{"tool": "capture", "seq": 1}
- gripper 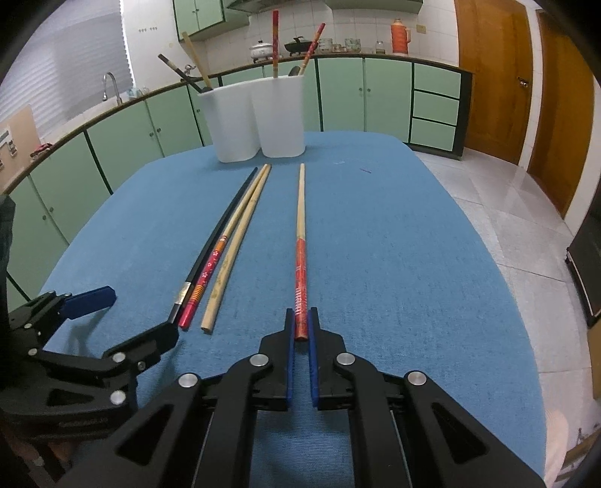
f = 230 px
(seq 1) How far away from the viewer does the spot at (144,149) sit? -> 116.4 centimeters.
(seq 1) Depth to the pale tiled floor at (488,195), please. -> 107.7 centimeters.
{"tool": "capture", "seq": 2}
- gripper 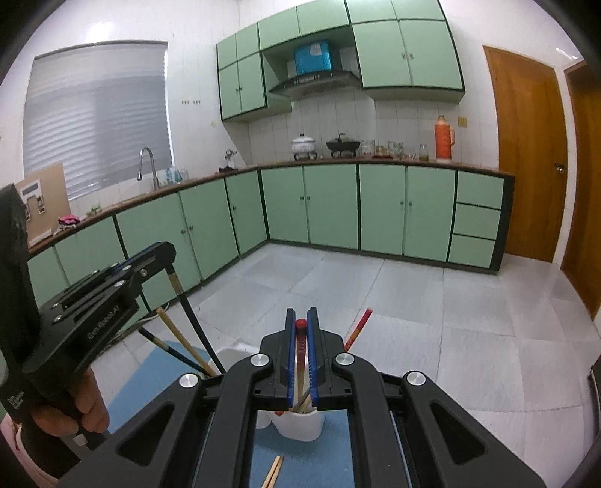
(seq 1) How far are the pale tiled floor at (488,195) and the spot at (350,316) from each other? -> 156.6 centimeters.
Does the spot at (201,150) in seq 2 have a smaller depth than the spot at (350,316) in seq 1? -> No.
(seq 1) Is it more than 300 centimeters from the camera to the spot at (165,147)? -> No.
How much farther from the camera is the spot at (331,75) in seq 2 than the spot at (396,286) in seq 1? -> 124.6 centimeters.
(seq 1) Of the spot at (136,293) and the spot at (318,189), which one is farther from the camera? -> The spot at (318,189).
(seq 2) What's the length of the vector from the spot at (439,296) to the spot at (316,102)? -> 207.5 centimeters.
